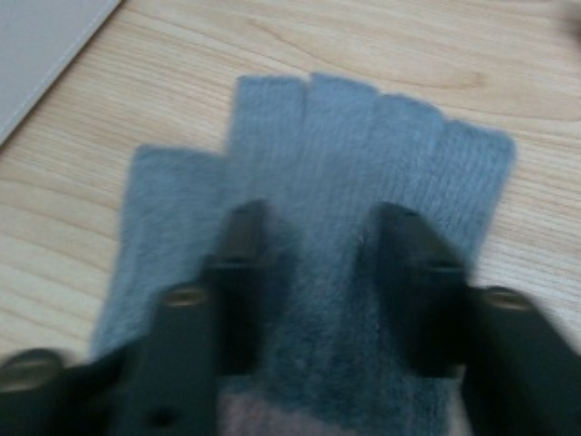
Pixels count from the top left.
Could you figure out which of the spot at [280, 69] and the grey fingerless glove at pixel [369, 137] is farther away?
the spot at [280, 69]

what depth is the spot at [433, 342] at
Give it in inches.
3.0 inches

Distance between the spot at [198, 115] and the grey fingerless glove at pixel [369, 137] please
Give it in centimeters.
6.3 centimeters

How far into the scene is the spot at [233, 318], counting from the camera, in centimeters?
7.4 centimeters

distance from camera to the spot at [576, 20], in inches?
6.8 inches

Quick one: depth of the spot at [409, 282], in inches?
3.0 inches

